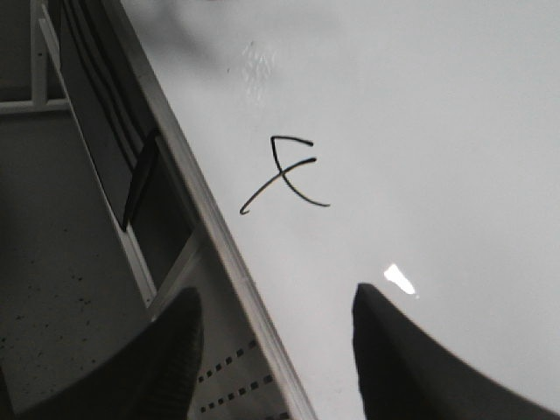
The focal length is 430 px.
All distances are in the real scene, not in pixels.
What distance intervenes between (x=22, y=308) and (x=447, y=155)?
1078 millimetres

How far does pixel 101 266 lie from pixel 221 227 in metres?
0.92

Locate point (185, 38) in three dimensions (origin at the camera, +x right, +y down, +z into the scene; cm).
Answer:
(-9.9, -16.3, 43.2)

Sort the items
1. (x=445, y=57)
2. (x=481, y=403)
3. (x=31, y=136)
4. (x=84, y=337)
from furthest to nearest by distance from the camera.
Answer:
(x=31, y=136) > (x=84, y=337) > (x=445, y=57) > (x=481, y=403)

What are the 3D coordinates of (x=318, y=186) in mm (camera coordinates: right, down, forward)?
(30, -12, 356)

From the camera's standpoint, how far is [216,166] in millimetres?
394

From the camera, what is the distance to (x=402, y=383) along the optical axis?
3.09 inches

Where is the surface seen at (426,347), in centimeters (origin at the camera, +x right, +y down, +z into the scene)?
(2.7, 2.8, 8.2)

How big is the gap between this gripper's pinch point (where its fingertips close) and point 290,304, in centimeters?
23.6

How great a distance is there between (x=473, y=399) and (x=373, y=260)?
0.884ft

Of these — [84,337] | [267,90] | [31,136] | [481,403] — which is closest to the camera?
[481,403]

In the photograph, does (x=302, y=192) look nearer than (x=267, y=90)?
Yes

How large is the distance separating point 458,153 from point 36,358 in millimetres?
1050

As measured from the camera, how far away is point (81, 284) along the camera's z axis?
44.32 inches

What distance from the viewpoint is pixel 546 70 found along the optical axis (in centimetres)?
31.1

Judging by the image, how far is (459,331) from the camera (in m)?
0.30

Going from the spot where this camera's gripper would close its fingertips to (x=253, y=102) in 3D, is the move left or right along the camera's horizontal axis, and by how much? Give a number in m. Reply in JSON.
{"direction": "left", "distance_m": 0.028}

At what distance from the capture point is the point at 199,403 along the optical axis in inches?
25.78

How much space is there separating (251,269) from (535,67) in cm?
26.5

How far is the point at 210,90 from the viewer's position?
1.347 feet

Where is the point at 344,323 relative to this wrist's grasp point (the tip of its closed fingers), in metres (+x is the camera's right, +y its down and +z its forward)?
(0.046, 0.062, 0.213)

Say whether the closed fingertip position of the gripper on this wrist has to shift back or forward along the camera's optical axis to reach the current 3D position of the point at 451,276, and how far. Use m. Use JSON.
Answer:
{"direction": "forward", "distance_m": 0.193}

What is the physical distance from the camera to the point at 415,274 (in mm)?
319

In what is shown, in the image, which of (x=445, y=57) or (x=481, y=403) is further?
(x=445, y=57)

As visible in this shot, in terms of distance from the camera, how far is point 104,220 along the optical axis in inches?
48.79

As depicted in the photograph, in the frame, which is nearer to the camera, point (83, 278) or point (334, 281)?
point (334, 281)

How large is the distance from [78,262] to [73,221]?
0.402 feet
